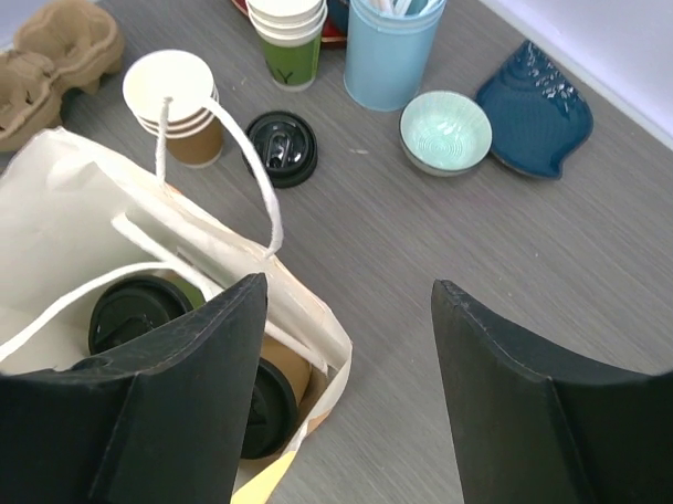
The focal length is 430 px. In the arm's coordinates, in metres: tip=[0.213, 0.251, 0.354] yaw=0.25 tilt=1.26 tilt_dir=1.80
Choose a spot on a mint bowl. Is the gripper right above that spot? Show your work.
Mint bowl: at (445, 128)
Where the gripper would land: (333, 374)
Gap right in the picture ≈ 0.135 m
Gap up in the picture ≈ 0.295 m
Picture right, in the arm's axes = (cos(yaw), sin(yaw)) = (cos(0.25), sin(0.25)) = (0.969, 0.247)
Picture up, in the arm's axes = (-sin(yaw), cos(yaw)) = (-0.247, 0.969)
Move = gap right × picture right + gap up × picture up = 0.135 × (0.969, 0.247) + 0.295 × (-0.247, 0.969) = (0.058, 0.319) m
Goal = tip + move = (0.213, 0.251) + (0.058, 0.319) = (0.271, 0.570) m
Length of the move = √(0.058² + 0.319²) = 0.324 m
Lined up (within 0.02 m)? 0.324 ≥ 0.02, so no
